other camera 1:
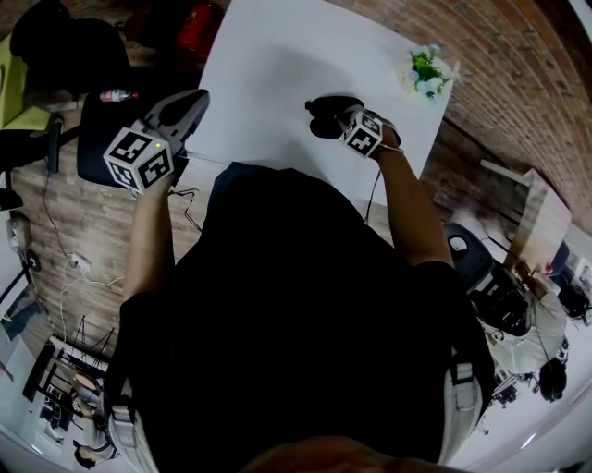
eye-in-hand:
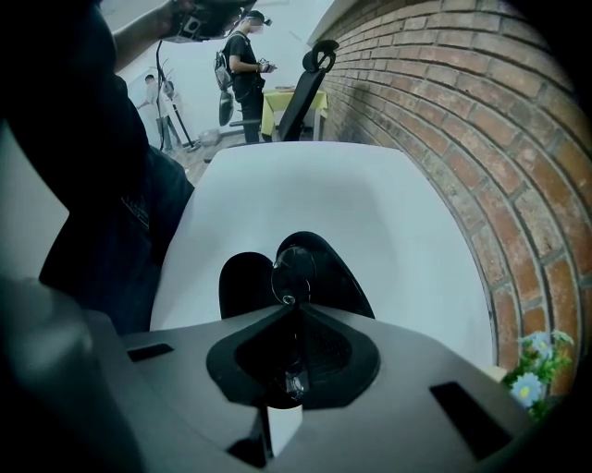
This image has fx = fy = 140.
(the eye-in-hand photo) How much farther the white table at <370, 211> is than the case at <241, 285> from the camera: 0.09 m.
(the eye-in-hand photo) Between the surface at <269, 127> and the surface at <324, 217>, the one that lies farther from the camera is the surface at <269, 127>.
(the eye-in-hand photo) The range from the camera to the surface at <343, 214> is 0.23 m.
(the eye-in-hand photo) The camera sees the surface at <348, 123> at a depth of 0.75 m.
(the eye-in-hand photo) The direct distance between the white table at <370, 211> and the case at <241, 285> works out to 0.23 m.
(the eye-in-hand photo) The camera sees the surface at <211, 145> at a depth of 1.91 m.
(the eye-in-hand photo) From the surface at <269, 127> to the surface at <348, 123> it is 0.85 m.
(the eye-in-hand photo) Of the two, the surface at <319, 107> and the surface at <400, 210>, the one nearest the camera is the surface at <400, 210>.
